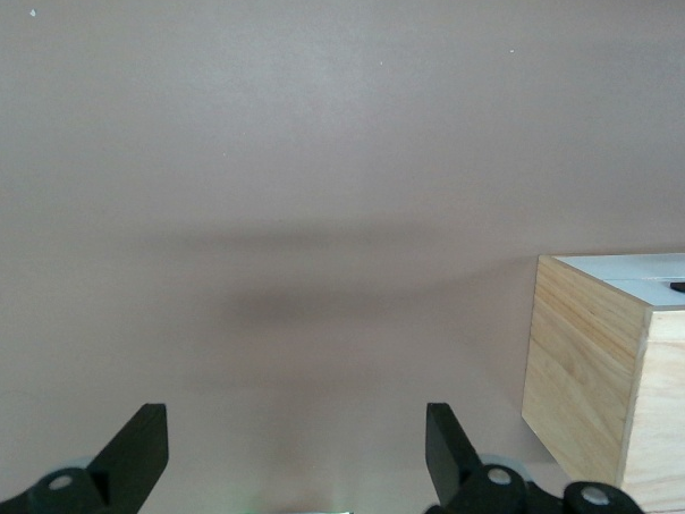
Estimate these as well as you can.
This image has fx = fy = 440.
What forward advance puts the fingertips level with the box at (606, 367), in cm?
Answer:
30.1 centimeters
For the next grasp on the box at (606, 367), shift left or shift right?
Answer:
right
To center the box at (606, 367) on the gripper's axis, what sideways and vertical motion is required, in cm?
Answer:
right by 31.4 centimeters; down by 9.5 centimeters
